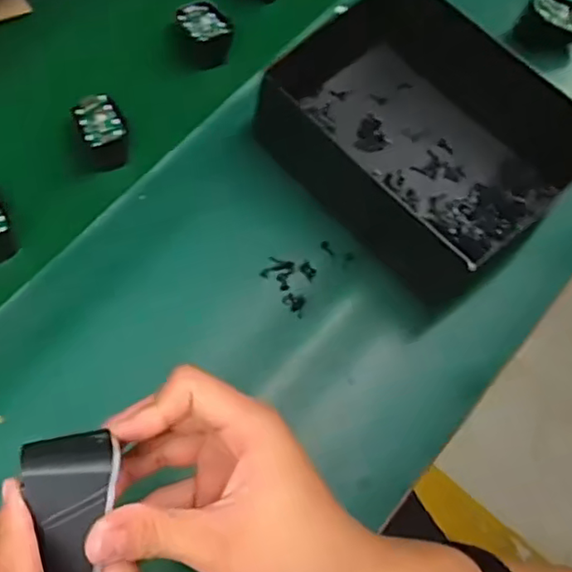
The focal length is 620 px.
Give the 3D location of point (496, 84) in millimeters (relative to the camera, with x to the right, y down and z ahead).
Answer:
(186, -181, 594)

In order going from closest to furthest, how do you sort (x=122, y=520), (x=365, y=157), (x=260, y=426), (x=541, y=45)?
(x=122, y=520) → (x=260, y=426) → (x=365, y=157) → (x=541, y=45)

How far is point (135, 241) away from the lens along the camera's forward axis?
54.7 centimetres

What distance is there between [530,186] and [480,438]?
0.794m

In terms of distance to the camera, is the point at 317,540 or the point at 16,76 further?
the point at 16,76

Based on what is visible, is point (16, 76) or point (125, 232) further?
point (16, 76)

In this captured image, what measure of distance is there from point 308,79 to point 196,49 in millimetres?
139

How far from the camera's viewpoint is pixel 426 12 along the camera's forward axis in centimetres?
60.1

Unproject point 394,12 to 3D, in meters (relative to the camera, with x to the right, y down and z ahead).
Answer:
(0.099, -0.258, 0.613)

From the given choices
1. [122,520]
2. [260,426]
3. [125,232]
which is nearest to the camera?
[122,520]

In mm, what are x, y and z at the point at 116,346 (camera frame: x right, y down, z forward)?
(-151, 53, 529)

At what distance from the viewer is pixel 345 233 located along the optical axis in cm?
56.2

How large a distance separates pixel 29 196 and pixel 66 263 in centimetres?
22.8

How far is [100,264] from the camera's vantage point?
1.762 feet

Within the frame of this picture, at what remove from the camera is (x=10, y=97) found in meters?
0.689

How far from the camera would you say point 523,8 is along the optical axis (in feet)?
2.346

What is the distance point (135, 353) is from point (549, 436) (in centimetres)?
94.9

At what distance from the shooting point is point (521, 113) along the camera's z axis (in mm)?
589

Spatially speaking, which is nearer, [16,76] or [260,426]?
[260,426]

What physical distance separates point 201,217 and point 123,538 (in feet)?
1.145

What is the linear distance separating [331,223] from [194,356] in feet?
0.559

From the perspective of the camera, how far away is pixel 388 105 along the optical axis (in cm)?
64.6

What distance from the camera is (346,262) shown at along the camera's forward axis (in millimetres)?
565
